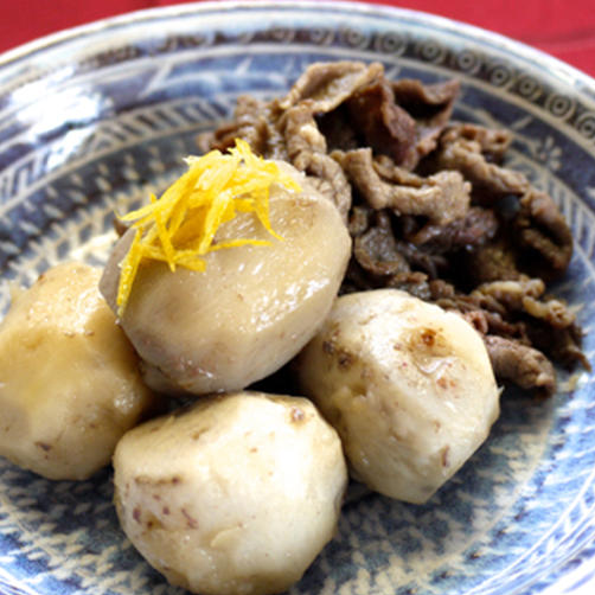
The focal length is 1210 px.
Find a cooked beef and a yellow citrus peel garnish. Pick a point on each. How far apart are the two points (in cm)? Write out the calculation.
Cooked beef: at (427, 208), depth ≈ 29.1 cm
Yellow citrus peel garnish: at (202, 211), depth ≈ 24.1 cm
Difference in the image plane ≈ 4.8 cm
Depth difference = 29.1 - 24.1 = 5.0 cm
Straight-line distance = √(difference in the image plane² + depth difference²) = √(4.8² + 5.0²) = 6.9 cm
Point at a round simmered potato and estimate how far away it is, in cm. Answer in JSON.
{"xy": [236, 296], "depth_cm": 24.0}
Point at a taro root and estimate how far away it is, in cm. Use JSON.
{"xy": [232, 492], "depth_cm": 23.5}
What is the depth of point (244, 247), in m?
0.24
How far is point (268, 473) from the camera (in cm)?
23.8
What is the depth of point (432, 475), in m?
0.26
